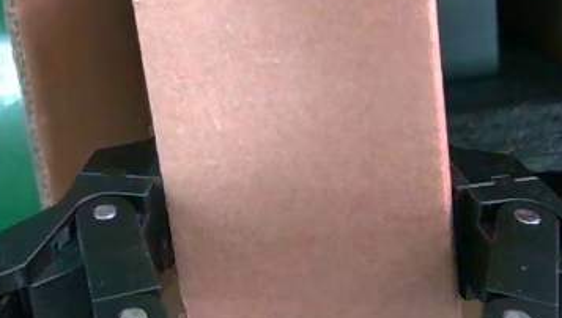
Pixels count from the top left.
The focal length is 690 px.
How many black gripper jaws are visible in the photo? There are two black gripper jaws.
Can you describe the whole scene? A plain brown cardboard surface fills the middle of the view, with black gripper parts on either side of it. Behind it on the left is another piece of brown cardboard with a corrugated edge, next to a bright green surface. Dark and grey objects can be seen in the background on the right.
How far apart are the small box @ (x=282, y=36) and the surface at (x=339, y=137) in real space, point to point? Use inches. Just the number. 0.9
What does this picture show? A plain brown cardboard box sits between the black jaws of a gripper.
From where this photo was taken, how far away is the surface at (x=339, y=137)? Use inches. Just the number. 5.3
Please determine how far apart the surface at (x=252, y=177) and the surface at (x=334, y=85) are. Use inches. Just the number. 1.0
